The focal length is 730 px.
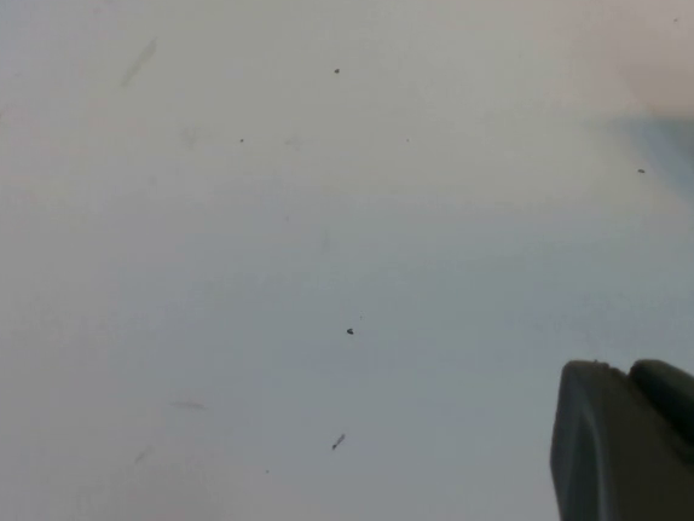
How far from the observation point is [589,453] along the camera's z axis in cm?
9.3

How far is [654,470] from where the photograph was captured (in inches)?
3.02

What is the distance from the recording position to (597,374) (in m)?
0.10

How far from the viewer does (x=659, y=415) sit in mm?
93

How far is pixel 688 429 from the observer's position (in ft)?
0.29

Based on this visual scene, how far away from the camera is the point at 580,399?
0.337 feet

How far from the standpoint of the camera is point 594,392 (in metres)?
0.10

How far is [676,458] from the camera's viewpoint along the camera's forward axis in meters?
0.08
